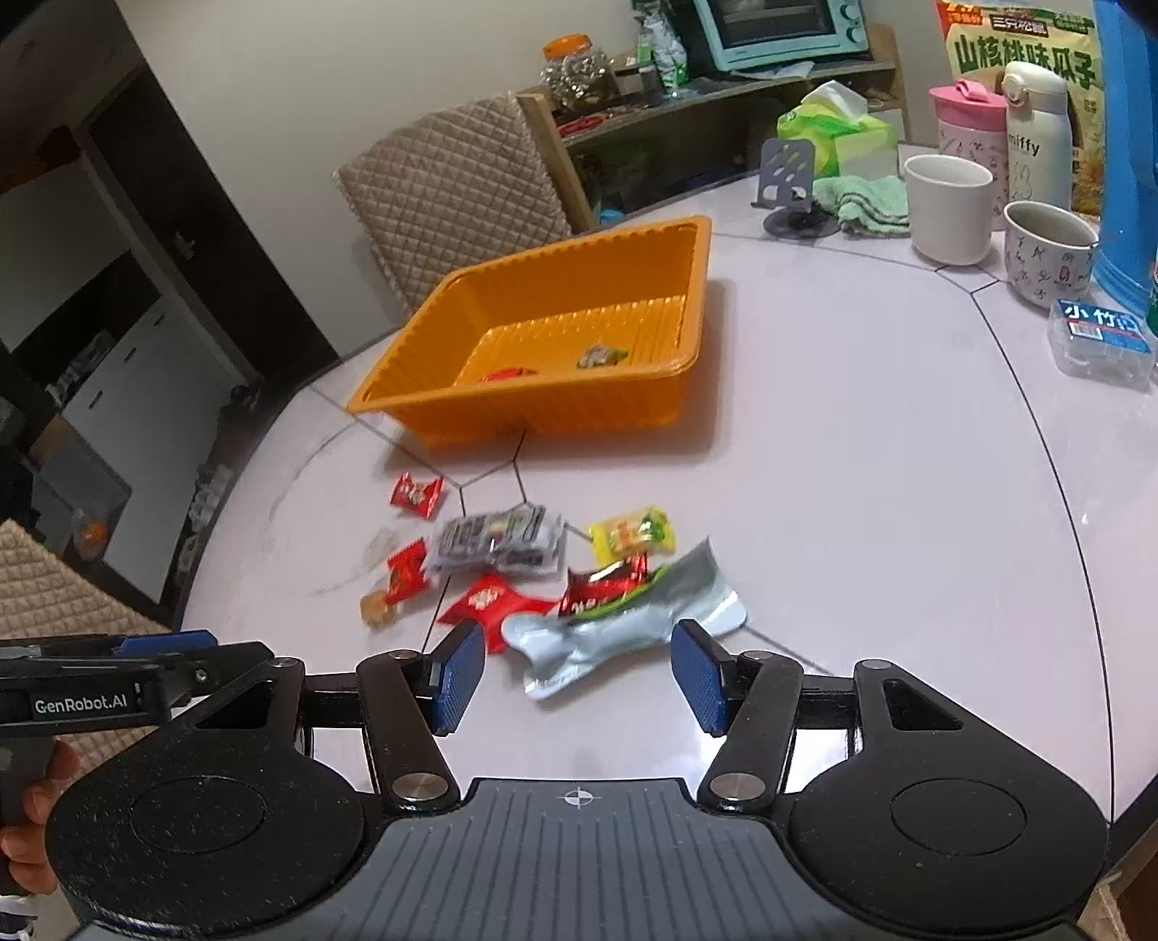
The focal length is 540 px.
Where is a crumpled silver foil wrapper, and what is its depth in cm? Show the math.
Pixel: (622, 629)
Endpoints: (529, 661), (728, 582)
Apparent span = √((728 - 529)² + (661 - 582)²) = 214 px
True span ≈ 10.9 cm
Depth = focal length · true span / apparent span = 540 · 10.9 / 214 = 27.5 cm
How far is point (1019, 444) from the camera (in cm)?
25.0
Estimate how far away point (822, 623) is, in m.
0.242
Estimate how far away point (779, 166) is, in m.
0.435
